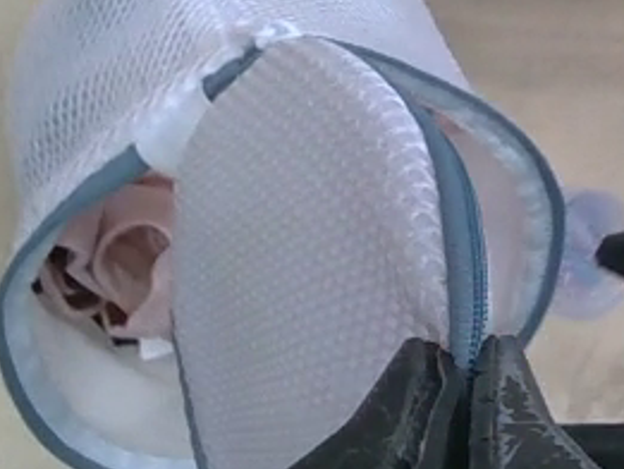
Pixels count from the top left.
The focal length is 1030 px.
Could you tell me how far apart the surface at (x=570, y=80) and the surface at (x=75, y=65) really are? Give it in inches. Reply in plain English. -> The straight-line distance between the surface at (x=570, y=80) and the surface at (x=75, y=65) is 11.5 inches.
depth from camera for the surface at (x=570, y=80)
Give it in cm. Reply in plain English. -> The surface at (x=570, y=80) appears at a camera distance of 49.5 centimeters.
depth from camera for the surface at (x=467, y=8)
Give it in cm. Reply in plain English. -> The surface at (x=467, y=8) is at a depth of 47.2 centimeters.
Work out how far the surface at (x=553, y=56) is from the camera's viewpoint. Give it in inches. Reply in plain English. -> The range from the camera to the surface at (x=553, y=56) is 19.3 inches.
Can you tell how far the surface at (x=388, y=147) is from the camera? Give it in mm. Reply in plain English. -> The surface at (x=388, y=147) appears at a camera distance of 162 millimeters.
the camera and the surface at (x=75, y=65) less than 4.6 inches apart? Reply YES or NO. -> NO.
